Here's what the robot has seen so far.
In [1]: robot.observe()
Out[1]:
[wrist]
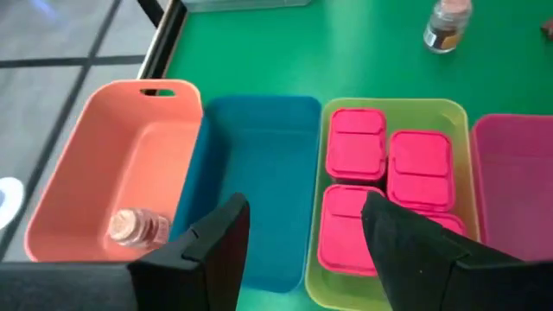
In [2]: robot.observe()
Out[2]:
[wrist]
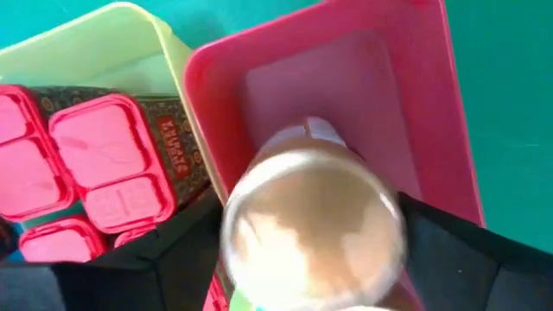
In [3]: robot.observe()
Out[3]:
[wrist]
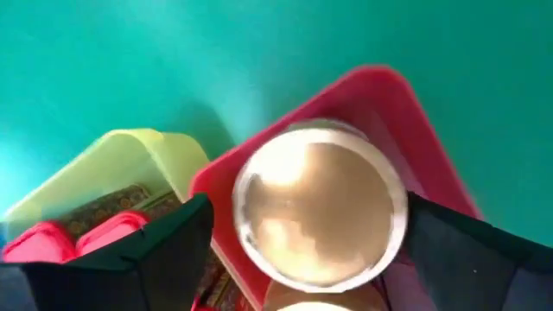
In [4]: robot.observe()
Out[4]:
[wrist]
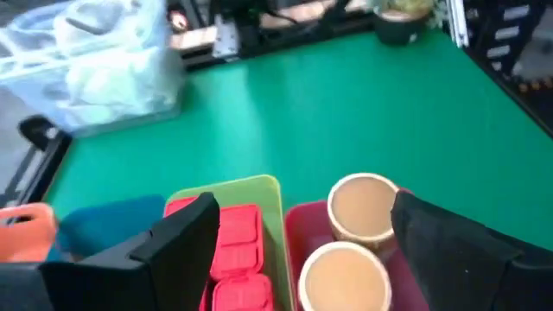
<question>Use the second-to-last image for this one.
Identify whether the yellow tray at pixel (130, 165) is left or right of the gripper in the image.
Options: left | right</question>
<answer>left</answer>
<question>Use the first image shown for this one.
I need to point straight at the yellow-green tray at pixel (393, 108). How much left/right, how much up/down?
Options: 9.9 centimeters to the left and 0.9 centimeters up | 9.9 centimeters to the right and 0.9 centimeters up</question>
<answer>9.9 centimeters to the right and 0.9 centimeters up</answer>
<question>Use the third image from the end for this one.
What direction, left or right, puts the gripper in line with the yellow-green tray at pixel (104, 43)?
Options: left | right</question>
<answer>left</answer>
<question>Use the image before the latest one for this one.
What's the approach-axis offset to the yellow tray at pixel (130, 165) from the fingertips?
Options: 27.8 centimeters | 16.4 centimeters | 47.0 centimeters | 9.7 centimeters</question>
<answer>9.7 centimeters</answer>
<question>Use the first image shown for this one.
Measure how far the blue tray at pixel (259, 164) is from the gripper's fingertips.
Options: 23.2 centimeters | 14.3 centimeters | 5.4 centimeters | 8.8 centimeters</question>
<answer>23.2 centimeters</answer>
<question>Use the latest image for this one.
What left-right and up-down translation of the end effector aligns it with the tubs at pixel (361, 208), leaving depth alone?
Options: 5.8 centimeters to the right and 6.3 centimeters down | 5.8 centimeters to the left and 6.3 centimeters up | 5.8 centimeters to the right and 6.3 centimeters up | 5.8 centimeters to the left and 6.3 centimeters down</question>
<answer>5.8 centimeters to the right and 6.3 centimeters down</answer>
